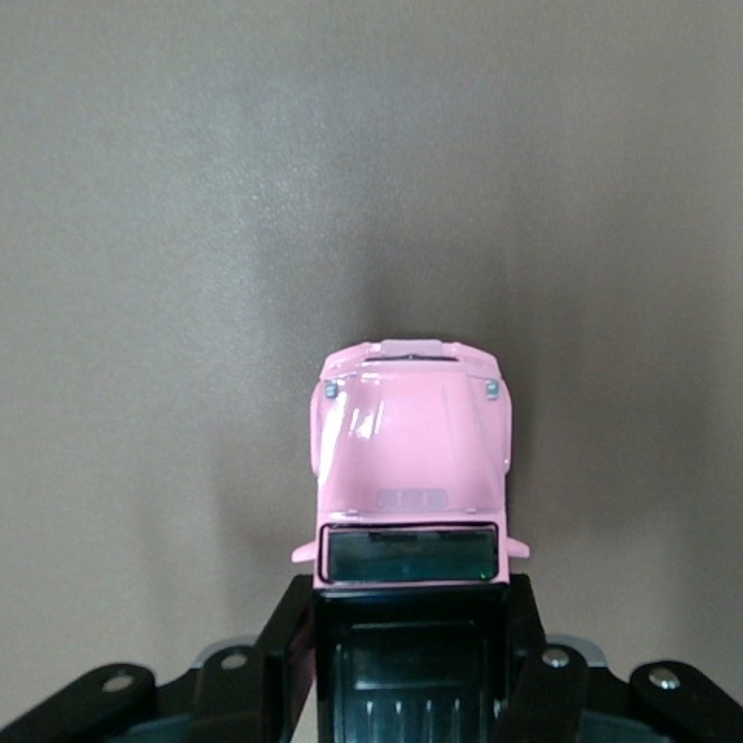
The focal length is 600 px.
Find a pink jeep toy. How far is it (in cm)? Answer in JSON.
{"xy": [409, 414], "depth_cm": 14.2}
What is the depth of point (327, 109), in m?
0.158
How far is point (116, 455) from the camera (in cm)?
16.5
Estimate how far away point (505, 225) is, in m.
0.166
